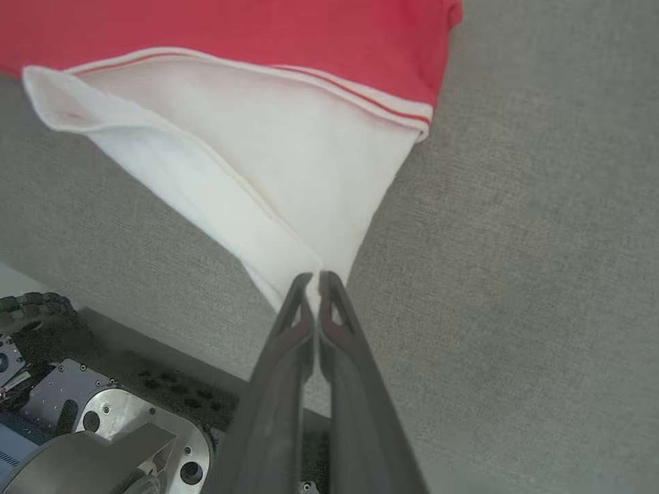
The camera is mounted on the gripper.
- For this image, is the camera closer to the surface at (610, 243) or not, when compared with the surface at (23, 210)?
- Yes.
- Quick one: depth of the surface at (427, 136)? Give it in inches.
- ~6.8 in.
- what's the real distance the surface at (610, 436) to the surface at (427, 136)
Give it in inches.
- ~6.9 in.
- camera to the surface at (610, 436) distance pls
Give it in inches.
- ~6.2 in.
- Where along the depth axis is the surface at (481, 434), counting from the camera? Give it in inches.
- ~6.6 in.
- The surface at (490, 30) is how far from the camera? Give it in inches.
- ~6.8 in.
- Tell me the distance from the viewpoint to the surface at (455, 86). Give it in inches.
- ~6.8 in.
